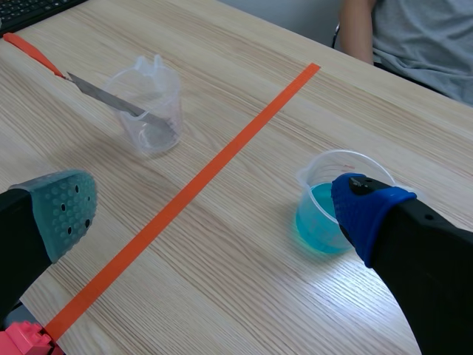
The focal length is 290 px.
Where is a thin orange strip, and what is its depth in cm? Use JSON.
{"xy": [107, 275], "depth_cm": 31.4}
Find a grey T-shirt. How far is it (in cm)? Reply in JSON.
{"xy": [423, 37], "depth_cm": 64.7}
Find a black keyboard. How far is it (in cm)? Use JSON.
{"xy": [18, 14], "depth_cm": 56.1}
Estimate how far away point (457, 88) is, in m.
0.653
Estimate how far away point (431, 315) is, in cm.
7.1
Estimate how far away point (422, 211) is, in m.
0.077
